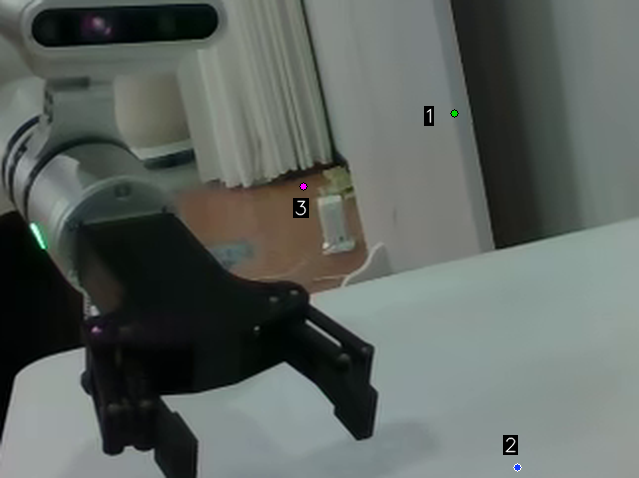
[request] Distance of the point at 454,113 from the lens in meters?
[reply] Maybe 2.16 m.
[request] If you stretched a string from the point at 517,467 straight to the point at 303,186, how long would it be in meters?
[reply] It's about 3.83 m.
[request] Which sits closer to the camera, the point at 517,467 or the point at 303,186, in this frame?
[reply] The point at 517,467 is closer to the camera.
